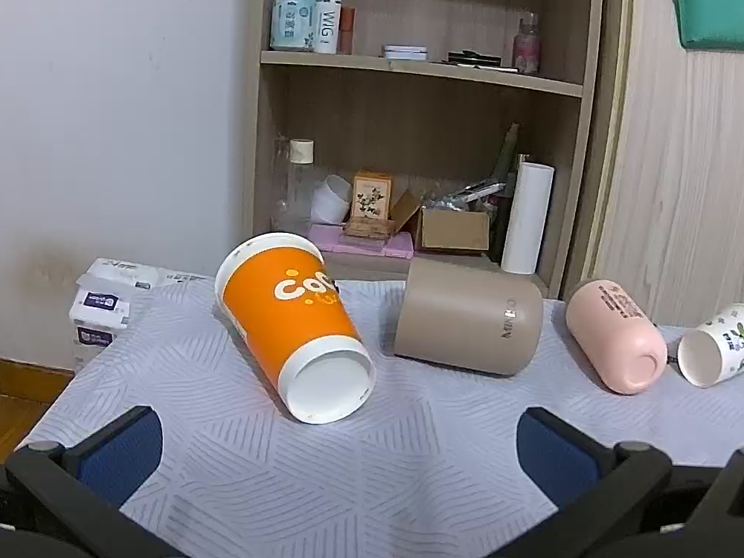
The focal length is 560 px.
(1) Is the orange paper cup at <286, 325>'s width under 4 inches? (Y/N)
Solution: Y.
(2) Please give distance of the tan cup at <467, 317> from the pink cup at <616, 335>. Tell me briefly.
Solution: It's about 4.9 inches.
